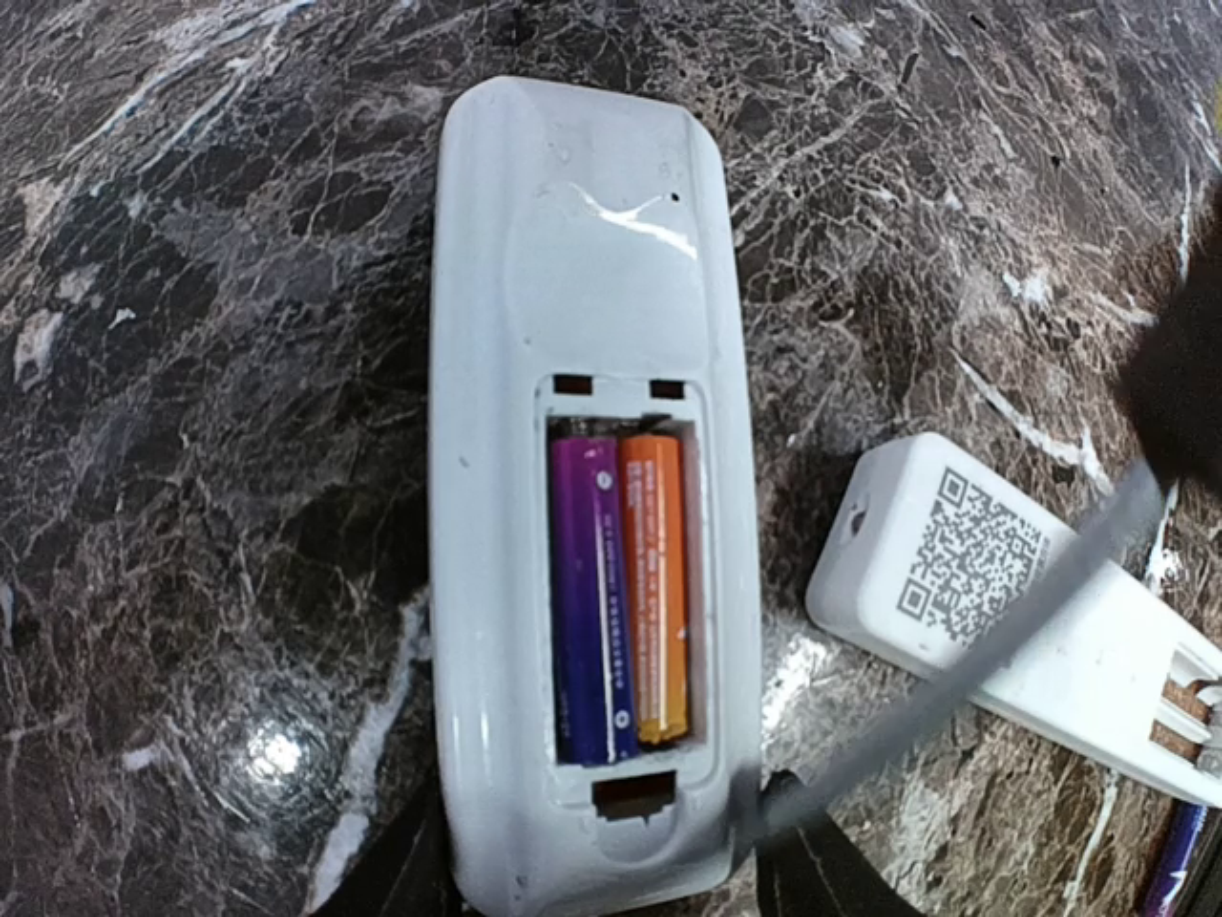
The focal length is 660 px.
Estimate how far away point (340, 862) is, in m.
0.091
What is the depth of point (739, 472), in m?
0.093
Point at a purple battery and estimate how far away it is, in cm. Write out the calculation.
Position in the image: (592, 654)
Edges: (577, 437), (599, 763)
Size in pixels = sqrt((599 - 577)^2 + (763 - 437)^2) = 327 px
Real size: about 4.3 cm
Distance = focal length * real size / size in pixels = 660 * 4.3 / 327 = 8.7 cm
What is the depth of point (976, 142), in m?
0.139
